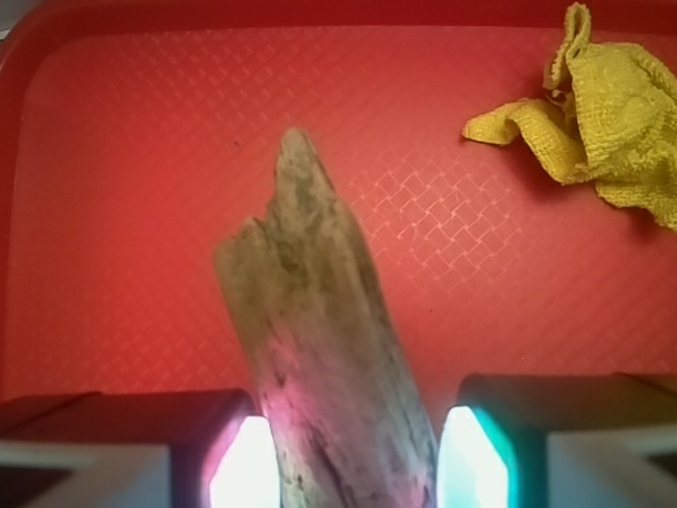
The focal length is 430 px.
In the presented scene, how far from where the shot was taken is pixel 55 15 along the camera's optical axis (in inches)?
8.25

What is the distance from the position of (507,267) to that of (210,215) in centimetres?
13.8

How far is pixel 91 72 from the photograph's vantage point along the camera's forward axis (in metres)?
0.22

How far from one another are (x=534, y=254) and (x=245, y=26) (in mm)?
173

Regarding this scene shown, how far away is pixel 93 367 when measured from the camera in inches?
8.26

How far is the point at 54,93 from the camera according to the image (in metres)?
0.22

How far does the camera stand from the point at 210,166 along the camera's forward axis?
0.21 m

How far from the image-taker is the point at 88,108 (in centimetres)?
21.7

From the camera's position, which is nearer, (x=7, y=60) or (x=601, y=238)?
(x=601, y=238)

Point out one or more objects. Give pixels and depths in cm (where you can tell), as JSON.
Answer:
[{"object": "wood chip", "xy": [322, 368]}, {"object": "red tray", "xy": [138, 198], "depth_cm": 21.0}, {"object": "crumpled yellow cloth", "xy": [622, 125], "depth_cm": 14.1}]

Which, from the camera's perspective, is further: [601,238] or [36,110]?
[36,110]

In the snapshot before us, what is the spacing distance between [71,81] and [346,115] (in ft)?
0.48

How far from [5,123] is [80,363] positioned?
0.13 metres

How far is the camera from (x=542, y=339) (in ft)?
0.60

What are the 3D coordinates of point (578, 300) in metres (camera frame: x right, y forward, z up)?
(0.103, 0.182, -0.020)

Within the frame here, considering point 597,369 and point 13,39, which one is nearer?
point 597,369

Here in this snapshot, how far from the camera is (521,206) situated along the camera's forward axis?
187 millimetres

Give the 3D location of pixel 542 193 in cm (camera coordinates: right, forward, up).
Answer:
(8.9, 18.6, 2.7)
